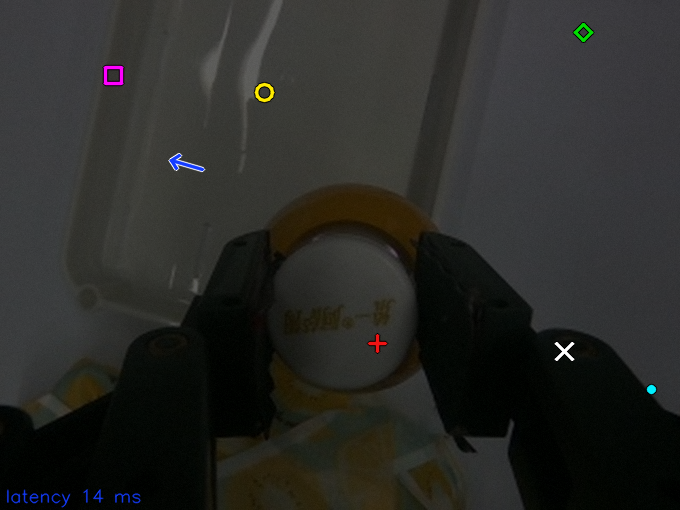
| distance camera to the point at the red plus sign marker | 97 millimetres |
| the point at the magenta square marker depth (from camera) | 261 millimetres |
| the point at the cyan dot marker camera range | 278 millimetres |
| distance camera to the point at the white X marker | 72 millimetres |
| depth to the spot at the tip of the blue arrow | 287 millimetres |
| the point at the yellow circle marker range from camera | 284 millimetres |
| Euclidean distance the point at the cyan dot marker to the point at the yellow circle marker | 287 millimetres |
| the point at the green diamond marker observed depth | 277 millimetres |
